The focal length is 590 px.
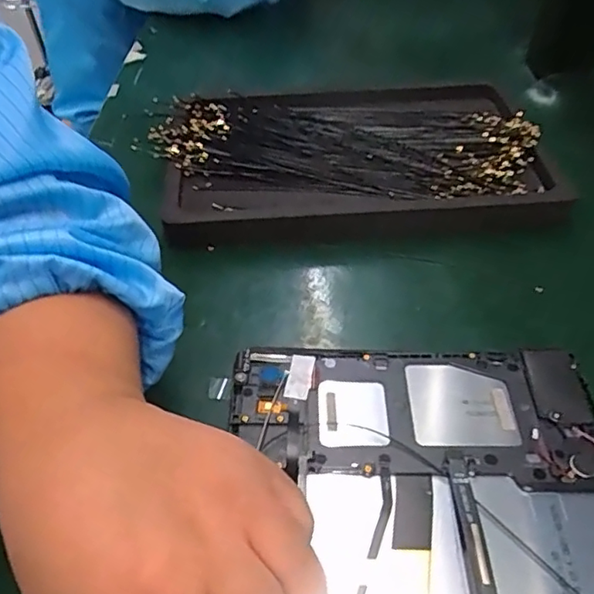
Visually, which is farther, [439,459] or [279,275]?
[279,275]

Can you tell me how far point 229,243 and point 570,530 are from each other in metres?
0.229

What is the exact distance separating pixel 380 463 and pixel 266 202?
0.626ft

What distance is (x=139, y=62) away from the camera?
54.9 centimetres

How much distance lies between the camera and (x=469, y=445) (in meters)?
0.233

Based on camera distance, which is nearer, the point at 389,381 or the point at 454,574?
the point at 454,574

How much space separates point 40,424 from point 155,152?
0.846 ft

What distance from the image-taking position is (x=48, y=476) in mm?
167

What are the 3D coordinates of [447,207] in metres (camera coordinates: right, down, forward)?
(0.087, -0.052, 0.348)

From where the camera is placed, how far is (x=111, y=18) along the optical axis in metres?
0.672

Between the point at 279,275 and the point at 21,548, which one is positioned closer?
the point at 21,548

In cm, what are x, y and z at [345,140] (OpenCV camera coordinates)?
(3.2, -10.4, 39.9)

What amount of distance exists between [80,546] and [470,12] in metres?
0.618

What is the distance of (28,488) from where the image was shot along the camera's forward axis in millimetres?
170

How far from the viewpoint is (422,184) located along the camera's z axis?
14.53 inches

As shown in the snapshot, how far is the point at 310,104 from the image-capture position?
0.440 meters

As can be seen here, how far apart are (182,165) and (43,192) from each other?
0.567 ft

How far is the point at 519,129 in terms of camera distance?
0.376 meters

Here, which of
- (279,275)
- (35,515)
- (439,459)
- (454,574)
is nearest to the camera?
(35,515)

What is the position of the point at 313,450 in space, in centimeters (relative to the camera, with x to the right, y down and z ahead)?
(0.7, 6.1, 23.4)

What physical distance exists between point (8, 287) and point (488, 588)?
0.189 m

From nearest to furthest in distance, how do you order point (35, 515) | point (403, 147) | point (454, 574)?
point (35, 515)
point (454, 574)
point (403, 147)

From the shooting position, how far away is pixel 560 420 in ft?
0.777
